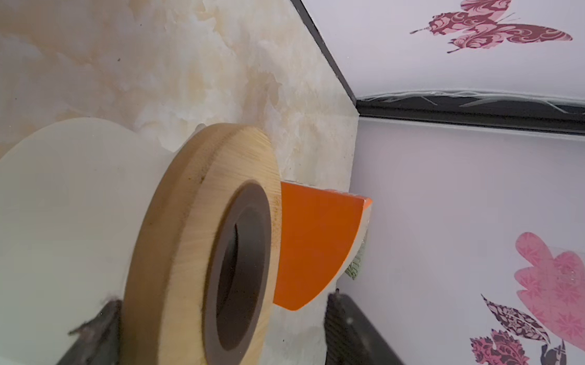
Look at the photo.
camera-nearest of pixel x=370, y=318 and pixel x=223, y=155: pixel x=223, y=155
pixel x=553, y=1 depth from viewpoint (inches): 17.5
camera range to pixel x=249, y=4 (inches): 11.6
closer to viewer pixel x=421, y=242 vs pixel x=329, y=202: pixel x=329, y=202
lens-to-pixel x=511, y=101 distance (inches): 29.3
